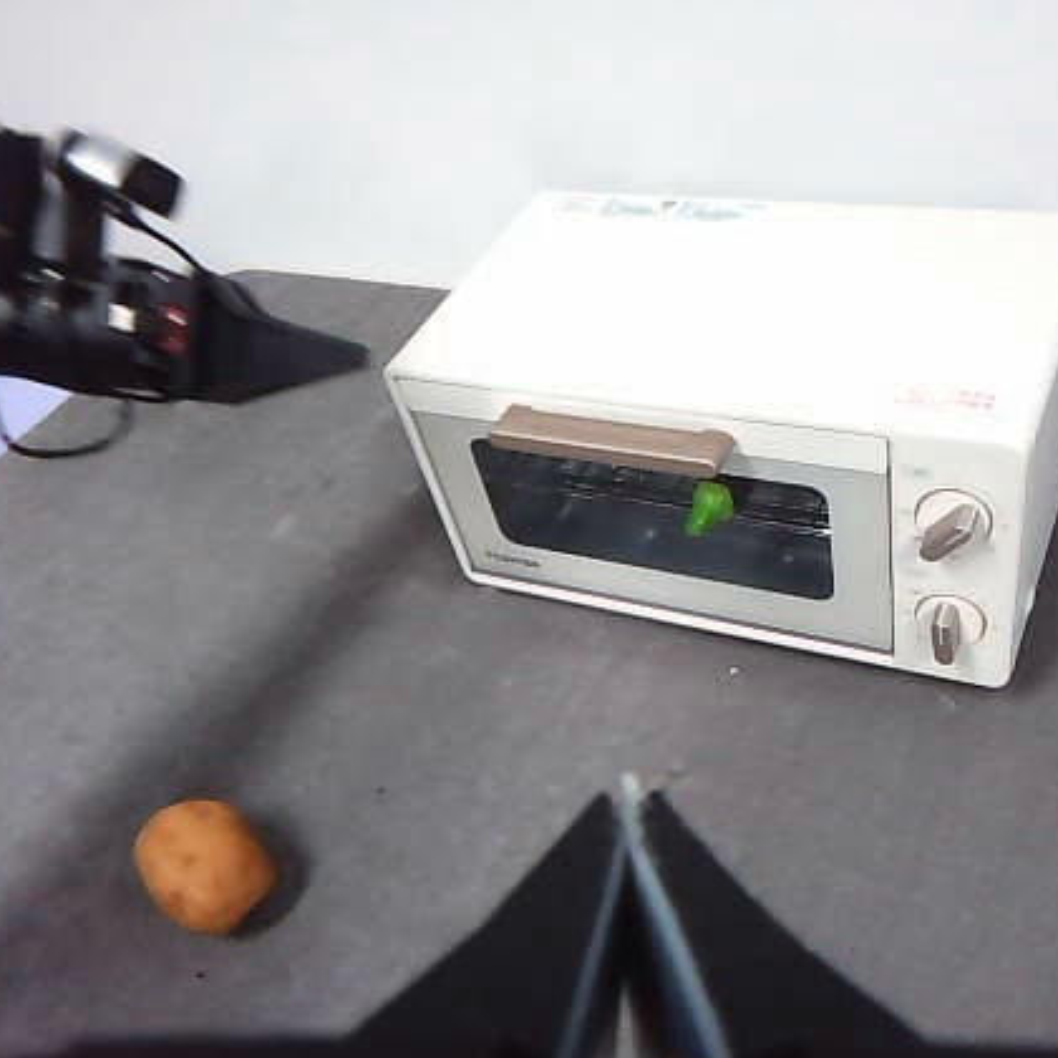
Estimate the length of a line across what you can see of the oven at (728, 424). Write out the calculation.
Physical span ≈ 26.6 cm
Edge pixels: (702, 627), (758, 203)
Span in pixels = √((758 - 702)² + (627 - 203)²) = 428 px
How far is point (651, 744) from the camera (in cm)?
69.3
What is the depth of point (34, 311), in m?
0.530
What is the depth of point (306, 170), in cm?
108.0
